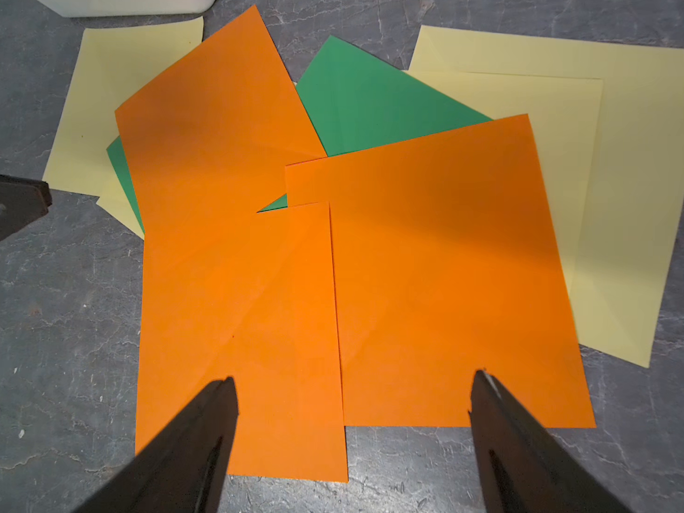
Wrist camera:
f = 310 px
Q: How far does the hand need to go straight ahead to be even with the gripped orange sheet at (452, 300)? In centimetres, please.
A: ~11.3 cm
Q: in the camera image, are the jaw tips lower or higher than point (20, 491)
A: higher
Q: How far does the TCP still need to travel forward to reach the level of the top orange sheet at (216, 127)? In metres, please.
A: ~0.251 m
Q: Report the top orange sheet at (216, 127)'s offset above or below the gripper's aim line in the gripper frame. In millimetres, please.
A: 33 mm up
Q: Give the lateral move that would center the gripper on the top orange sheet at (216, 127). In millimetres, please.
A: 131 mm to the left
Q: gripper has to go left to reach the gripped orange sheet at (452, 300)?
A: no
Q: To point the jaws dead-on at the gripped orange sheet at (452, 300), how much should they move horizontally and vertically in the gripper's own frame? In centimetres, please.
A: 7.2 cm to the right, 5.2 cm down
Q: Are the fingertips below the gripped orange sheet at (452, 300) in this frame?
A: yes
